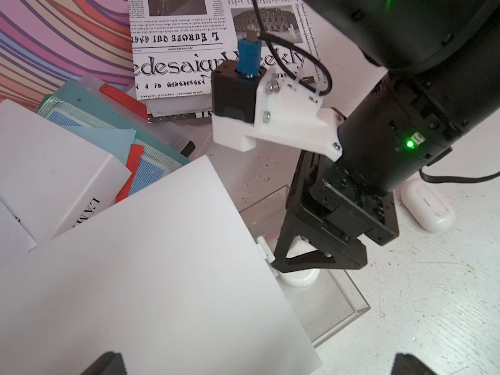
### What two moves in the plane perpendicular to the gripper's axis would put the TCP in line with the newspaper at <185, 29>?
Left: 11.7 centimetres, up: 14.9 centimetres

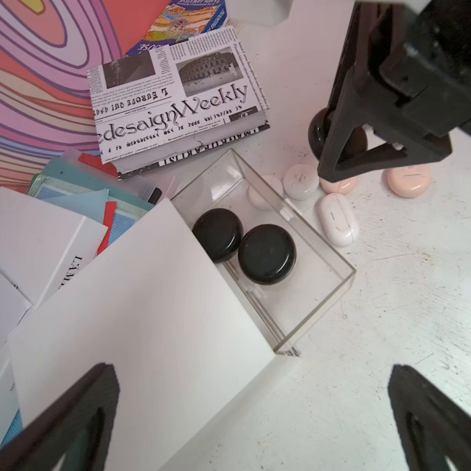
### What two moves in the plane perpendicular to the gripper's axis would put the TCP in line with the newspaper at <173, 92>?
Left: 14.1 centimetres, up: 8.3 centimetres

